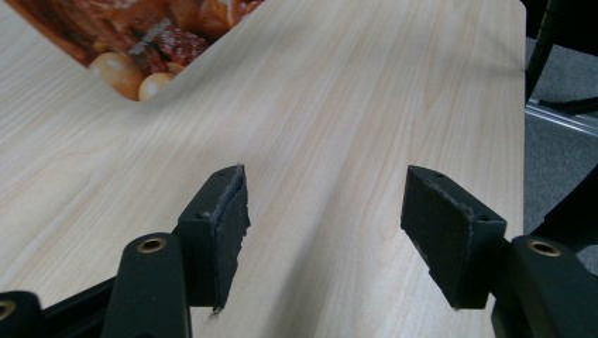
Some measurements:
Query: Which one is closer up, the point at (168, 247) or the point at (129, 24)?
Result: the point at (168, 247)
Query: Estimate how far from the lens the point at (157, 213) is.
Result: 0.158 m
Query: From this vantage point, how far off is the point at (420, 245)?
Result: 0.092 m
Query: Which lies at a shorter distance from the camera: the point at (542, 189) or the point at (154, 85)?
Result: the point at (154, 85)
Query: Tell me how far into the scene the point at (137, 247) sits, measured from the camera.
Result: 0.066 m
Query: Compute the norm of the vector from the point at (168, 247) to the point at (154, 85).
Result: 0.131 m
Query: Estimate how far the point at (420, 245) lies from the point at (129, 24) in the physical scene.
Result: 0.165 m
